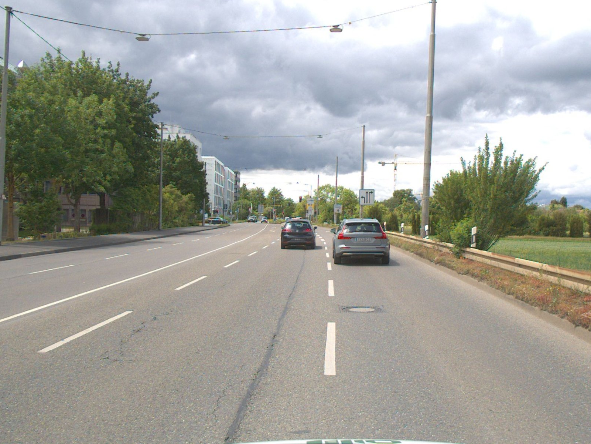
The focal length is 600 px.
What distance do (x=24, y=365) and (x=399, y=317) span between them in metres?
5.34

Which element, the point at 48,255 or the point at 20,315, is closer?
the point at 20,315

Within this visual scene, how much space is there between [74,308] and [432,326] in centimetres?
579

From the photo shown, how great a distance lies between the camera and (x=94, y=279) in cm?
1488

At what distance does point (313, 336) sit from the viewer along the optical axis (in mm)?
7805

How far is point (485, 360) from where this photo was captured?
21.4ft

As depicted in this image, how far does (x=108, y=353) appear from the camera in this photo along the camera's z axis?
6.79 metres

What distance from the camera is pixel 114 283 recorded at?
45.5 feet

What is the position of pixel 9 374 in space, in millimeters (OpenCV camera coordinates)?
(-2748, 1399, 5873)

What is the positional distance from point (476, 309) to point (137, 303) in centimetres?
585

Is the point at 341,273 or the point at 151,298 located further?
the point at 341,273

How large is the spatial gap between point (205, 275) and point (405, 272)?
550cm

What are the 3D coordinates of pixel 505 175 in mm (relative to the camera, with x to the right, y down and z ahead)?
(6120, -1299, 17089)

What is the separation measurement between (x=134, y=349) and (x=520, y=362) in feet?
14.2

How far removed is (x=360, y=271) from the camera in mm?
16935

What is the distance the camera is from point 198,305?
34.3 feet

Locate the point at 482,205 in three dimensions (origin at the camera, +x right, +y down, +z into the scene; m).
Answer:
(5.36, -0.46, 16.89)

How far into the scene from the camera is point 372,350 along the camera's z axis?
22.6 feet

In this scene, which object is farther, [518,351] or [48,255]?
[48,255]

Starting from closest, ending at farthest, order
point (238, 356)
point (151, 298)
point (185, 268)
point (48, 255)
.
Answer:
1. point (238, 356)
2. point (151, 298)
3. point (185, 268)
4. point (48, 255)

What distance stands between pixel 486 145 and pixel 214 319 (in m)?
11.0

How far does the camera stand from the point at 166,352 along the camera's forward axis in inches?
269

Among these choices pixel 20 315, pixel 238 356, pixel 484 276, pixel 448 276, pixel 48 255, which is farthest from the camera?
pixel 48 255
